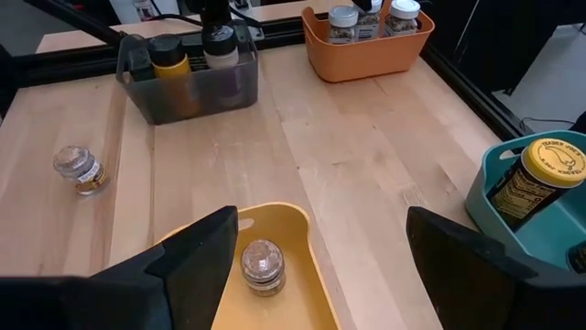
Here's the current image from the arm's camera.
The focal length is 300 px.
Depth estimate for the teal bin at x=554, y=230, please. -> approx. 34.0 centimeters
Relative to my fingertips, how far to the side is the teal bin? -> right: 28.8 centimeters
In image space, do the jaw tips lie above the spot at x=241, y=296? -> yes
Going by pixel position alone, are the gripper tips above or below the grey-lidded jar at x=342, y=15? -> below
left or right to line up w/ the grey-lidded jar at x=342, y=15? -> right
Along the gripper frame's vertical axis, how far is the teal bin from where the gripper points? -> down: 13.3 centimeters
